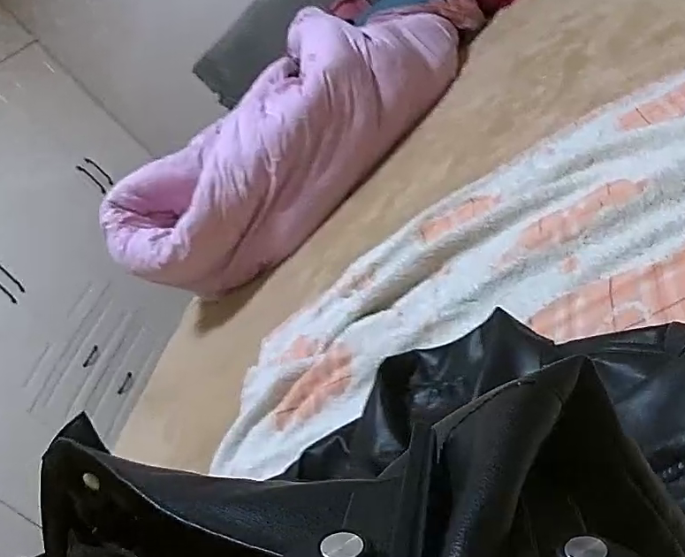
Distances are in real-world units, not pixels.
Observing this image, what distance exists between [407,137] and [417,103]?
0.08m

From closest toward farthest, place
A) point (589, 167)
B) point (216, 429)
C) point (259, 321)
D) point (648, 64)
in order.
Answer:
point (589, 167) < point (648, 64) < point (216, 429) < point (259, 321)

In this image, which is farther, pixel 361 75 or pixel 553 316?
pixel 361 75

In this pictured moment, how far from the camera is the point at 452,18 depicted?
4.321 ft

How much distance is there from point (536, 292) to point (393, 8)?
1.13 meters

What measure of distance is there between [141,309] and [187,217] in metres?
1.65

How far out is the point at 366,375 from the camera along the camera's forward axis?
550mm

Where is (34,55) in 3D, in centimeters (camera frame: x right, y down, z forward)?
(-185.4, -126.7, 258.7)

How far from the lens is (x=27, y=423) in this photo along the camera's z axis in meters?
1.94

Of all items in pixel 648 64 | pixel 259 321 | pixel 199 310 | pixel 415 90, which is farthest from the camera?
pixel 199 310

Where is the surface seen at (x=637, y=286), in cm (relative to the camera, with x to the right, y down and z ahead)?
(21.1, 0.4, 35.1)

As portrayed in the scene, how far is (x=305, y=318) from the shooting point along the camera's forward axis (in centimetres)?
79.6

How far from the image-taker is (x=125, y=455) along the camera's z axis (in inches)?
46.79

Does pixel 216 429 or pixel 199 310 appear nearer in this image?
pixel 216 429

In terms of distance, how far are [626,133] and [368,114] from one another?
66.5 cm

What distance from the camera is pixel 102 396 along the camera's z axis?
7.369 feet

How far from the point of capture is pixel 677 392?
24.2cm

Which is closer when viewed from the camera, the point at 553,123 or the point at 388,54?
the point at 553,123

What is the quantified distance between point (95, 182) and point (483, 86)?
230.2 centimetres

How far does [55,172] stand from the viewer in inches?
97.91

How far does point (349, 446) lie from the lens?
46.2 centimetres

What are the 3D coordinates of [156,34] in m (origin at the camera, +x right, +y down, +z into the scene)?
(-0.992, -1.208, 2.436)

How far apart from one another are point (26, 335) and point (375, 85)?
1.89 meters
